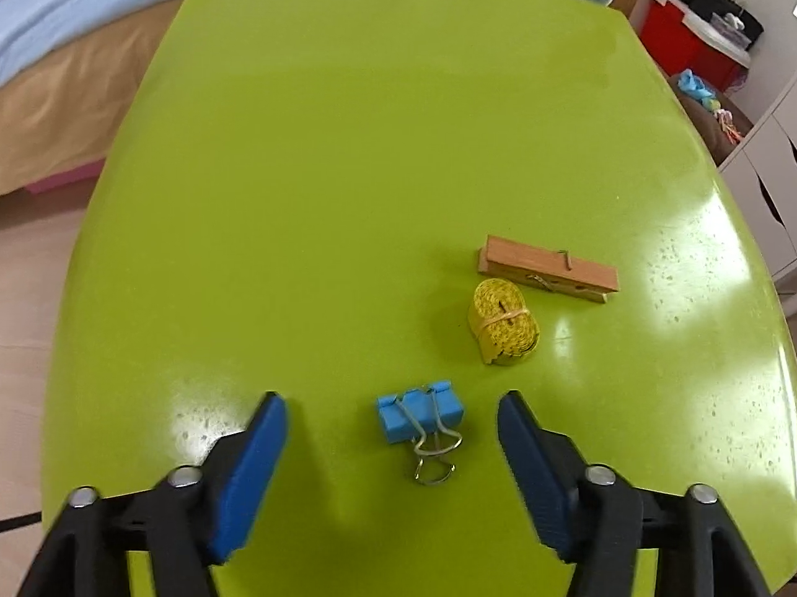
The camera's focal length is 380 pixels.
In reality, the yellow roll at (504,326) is 2.1 cm wide.
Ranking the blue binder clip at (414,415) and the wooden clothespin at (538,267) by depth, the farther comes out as the wooden clothespin.
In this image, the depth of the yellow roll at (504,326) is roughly 12.5 cm.
